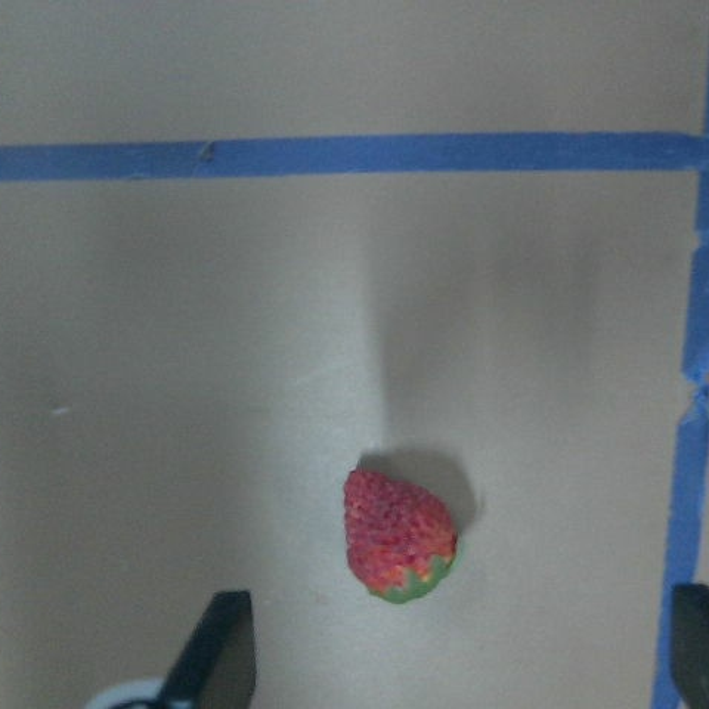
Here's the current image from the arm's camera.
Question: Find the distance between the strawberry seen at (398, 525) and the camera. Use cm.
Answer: 18.5 cm

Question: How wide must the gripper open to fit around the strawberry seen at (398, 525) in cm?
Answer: 3.1 cm

